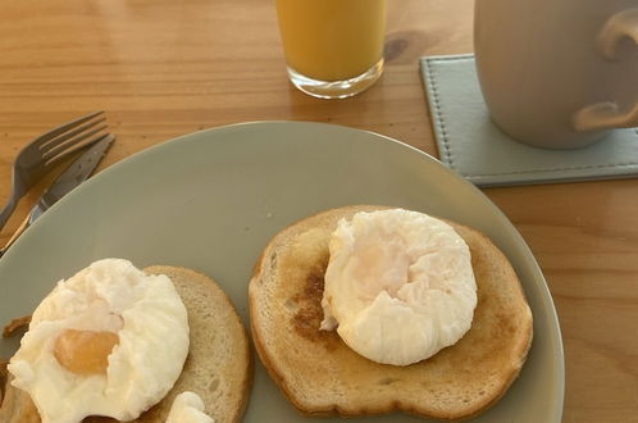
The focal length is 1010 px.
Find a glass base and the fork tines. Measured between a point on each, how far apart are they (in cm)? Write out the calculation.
Glass base: pixel (336, 85), depth: about 62.2 cm
Fork tines: pixel (72, 136), depth: about 60.2 cm
Offset in the image plane: about 16.1 cm
Depth offset = 62.2 - 60.2 = 2.0 cm
Distance = sqrt(offset in the image plane^2 + depth offset^2) = sqrt(16.1^2 + 2.0^2) = 16.2 cm
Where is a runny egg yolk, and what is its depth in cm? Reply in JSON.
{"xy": [85, 350], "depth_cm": 46.7}
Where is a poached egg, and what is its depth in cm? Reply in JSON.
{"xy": [397, 286], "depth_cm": 48.1}
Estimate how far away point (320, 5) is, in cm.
57.6
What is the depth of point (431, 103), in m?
0.609
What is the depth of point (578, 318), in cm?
50.9
